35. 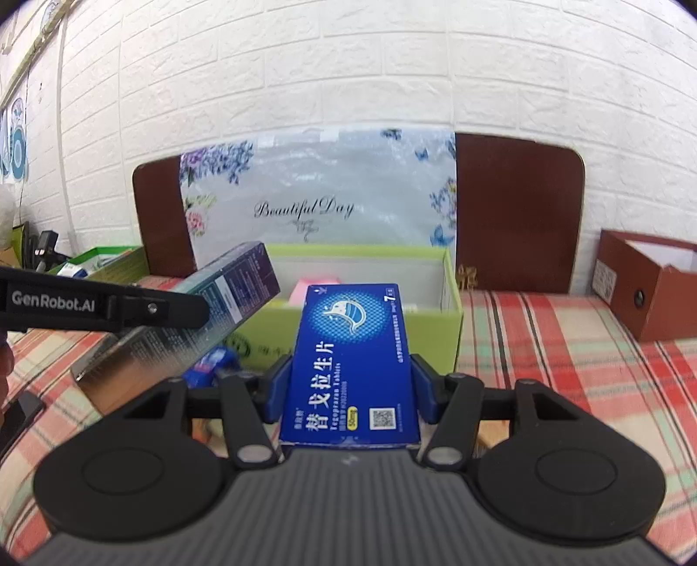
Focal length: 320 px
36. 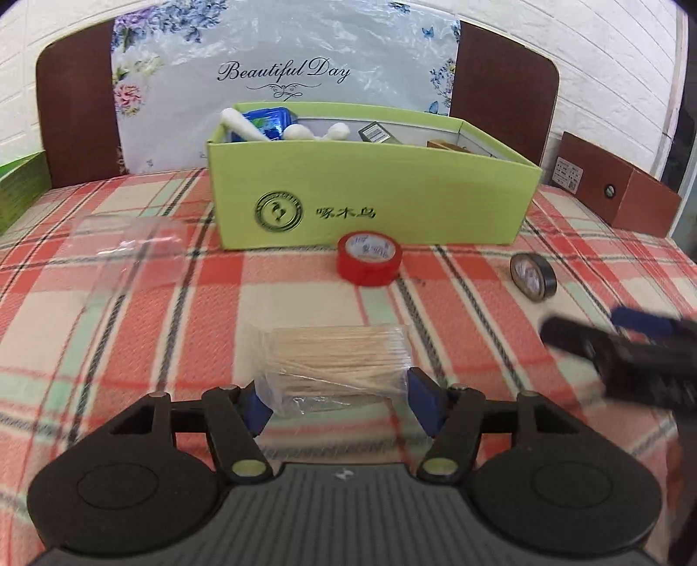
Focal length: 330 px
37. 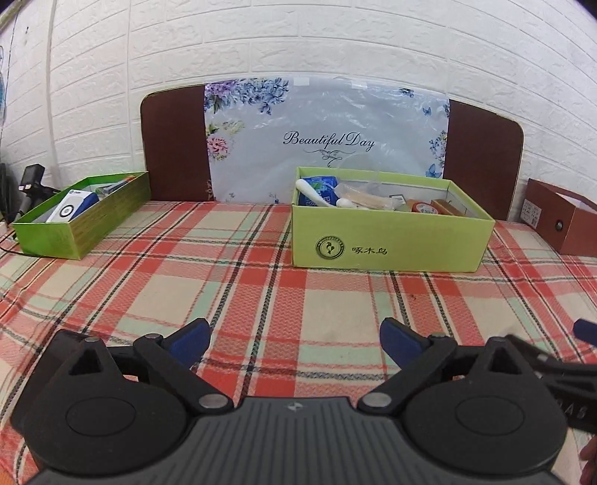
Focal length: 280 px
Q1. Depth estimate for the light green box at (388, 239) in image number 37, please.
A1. Around 325 mm.

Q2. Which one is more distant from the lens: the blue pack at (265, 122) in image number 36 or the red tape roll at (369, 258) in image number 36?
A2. The blue pack.

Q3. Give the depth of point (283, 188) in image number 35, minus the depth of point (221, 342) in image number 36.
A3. 318 mm.

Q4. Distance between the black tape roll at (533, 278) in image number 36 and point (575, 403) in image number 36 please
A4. Around 107 mm.

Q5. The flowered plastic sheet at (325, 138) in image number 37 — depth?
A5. Around 487 mm.

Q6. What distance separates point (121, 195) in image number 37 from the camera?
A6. Around 462 mm.

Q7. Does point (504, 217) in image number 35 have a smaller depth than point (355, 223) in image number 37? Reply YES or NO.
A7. NO.

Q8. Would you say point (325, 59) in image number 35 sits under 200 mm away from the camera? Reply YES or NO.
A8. NO.

